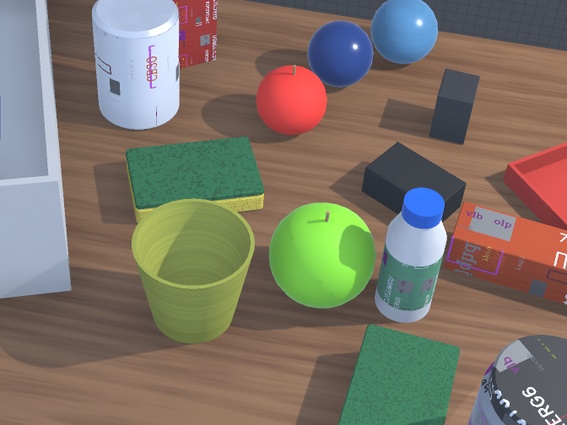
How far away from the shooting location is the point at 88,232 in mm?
892

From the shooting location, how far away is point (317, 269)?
798mm

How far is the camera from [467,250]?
86.4 cm

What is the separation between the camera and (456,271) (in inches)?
34.84

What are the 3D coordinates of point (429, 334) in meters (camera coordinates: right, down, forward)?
(0.114, 0.096, 0.838)

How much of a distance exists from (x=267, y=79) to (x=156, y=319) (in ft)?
0.866

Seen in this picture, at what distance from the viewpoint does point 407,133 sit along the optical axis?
3.295 feet

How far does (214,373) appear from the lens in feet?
2.627

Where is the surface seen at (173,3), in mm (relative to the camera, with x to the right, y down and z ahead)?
(-96, -182, 939)

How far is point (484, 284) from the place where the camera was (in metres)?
0.878

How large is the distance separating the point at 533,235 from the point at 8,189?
1.352 ft

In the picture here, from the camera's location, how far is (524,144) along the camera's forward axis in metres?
1.004

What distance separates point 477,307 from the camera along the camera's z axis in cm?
86.1

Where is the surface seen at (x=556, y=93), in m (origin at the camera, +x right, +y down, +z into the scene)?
(0.273, -0.119, 1.062)

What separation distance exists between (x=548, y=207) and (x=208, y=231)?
0.301 metres

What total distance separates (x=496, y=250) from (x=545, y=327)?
2.86 inches
